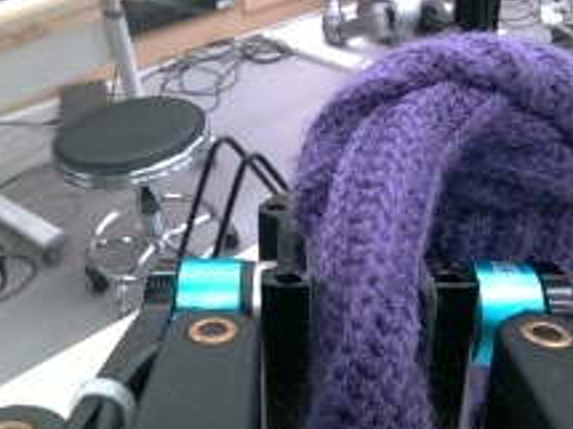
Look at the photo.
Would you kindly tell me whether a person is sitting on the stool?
No, the stool is empty.
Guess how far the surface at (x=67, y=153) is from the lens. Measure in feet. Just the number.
3.6
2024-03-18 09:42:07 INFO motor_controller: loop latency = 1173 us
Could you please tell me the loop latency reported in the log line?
The reported loop latency is 1173 us.
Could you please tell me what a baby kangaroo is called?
A joey
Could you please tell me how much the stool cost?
Sorry, the photo can't show that
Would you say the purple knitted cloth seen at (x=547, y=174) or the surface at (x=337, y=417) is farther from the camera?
purple knitted cloth seen at (x=547, y=174)
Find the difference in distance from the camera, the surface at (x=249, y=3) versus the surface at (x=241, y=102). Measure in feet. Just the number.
1.9
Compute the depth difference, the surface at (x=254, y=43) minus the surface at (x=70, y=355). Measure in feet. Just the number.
7.7
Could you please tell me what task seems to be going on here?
Gripping a knitted item
